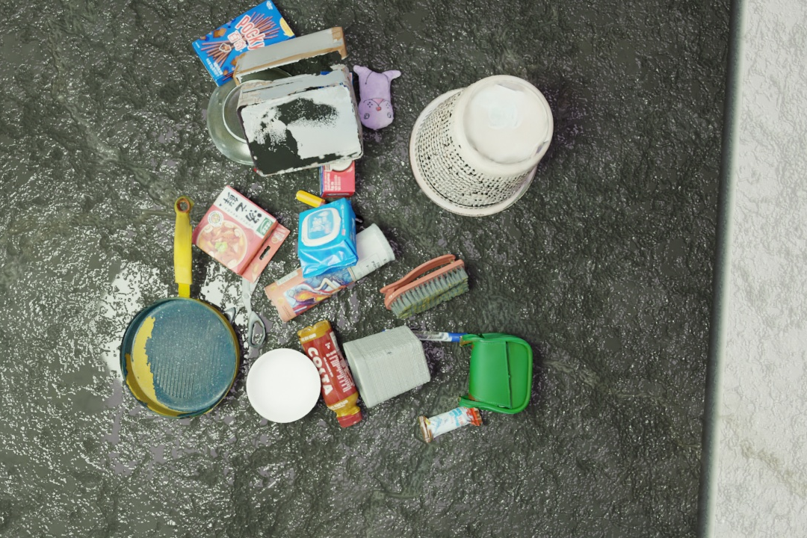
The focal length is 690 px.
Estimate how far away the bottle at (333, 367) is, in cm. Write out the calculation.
Edges: (312, 325), (353, 424)
True size ≈ 17.8 cm
Apparent size = √((353 − 312)² + (424 − 325)²) = 107 px
Depth = focal length × true size / apparent size = 690 × 17.8 / 107 = 114.8 cm
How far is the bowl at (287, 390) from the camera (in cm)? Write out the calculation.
Edges: (245, 385), (320, 385)
True size ≈ 12.4 cm
Apparent size = 320 − 245 = 75 px
Depth = focal length × true size / apparent size = 690 × 12.4 / 75 = 114.1 cm
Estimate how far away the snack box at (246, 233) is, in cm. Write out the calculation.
Edges: (206, 211), (271, 258)
True size ≈ 13.3 cm
Apparent size = √((271 − 206)² + (258 − 211)²) = 80 px
Depth = focal length × true size / apparent size = 690 × 13.3 / 80 = 114.7 cm
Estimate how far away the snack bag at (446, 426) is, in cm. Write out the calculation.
Edges: (421, 430), (480, 412)
True size ≈ 10.4 cm
Apparent size = √((480 − 421)² + (430 − 412)²) = 62 px
Depth = focal length × true size / apparent size = 690 × 10.4 / 62 = 115.7 cm
